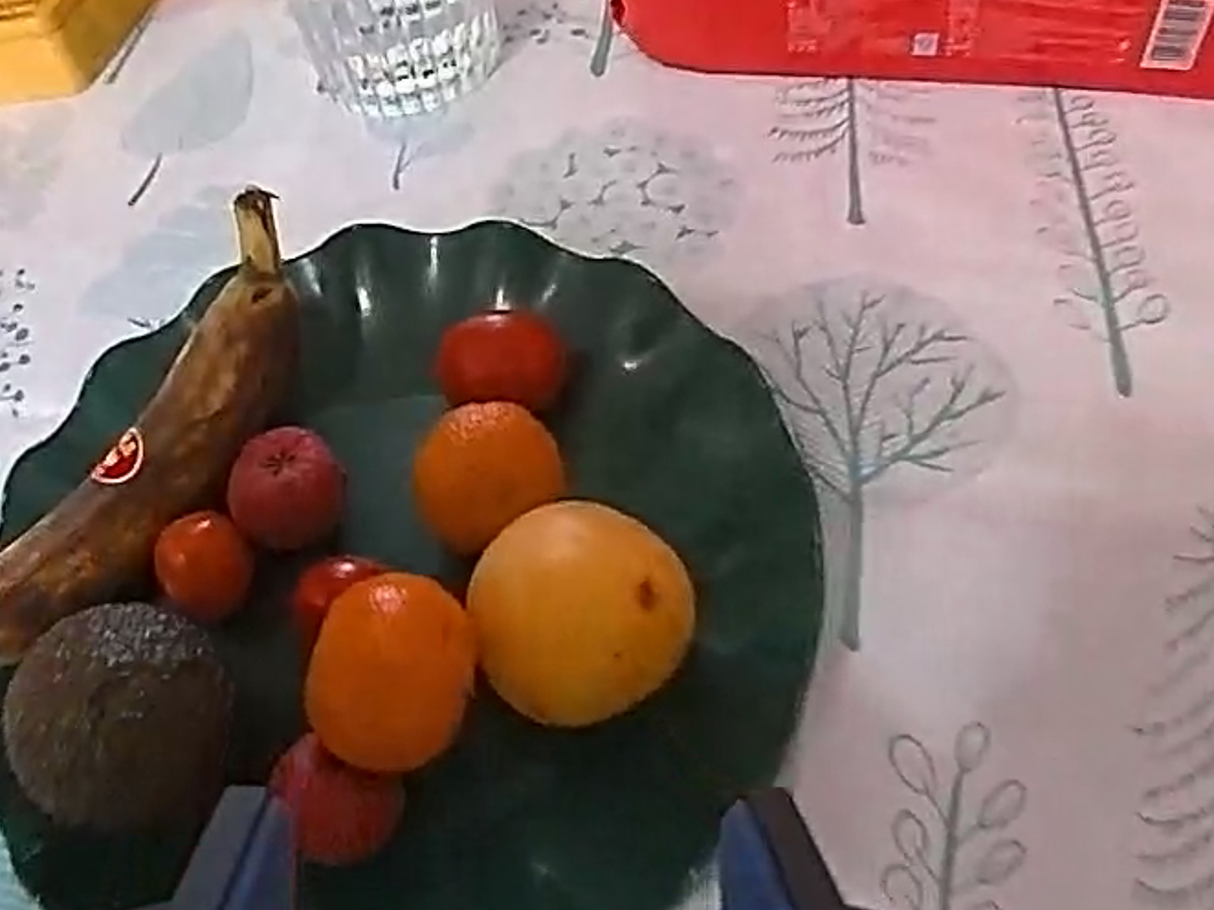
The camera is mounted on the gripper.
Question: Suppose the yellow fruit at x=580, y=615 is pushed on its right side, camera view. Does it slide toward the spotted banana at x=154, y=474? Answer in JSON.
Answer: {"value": "yes"}

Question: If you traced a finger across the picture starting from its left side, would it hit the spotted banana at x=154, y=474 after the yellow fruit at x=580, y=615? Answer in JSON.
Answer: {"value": "no"}

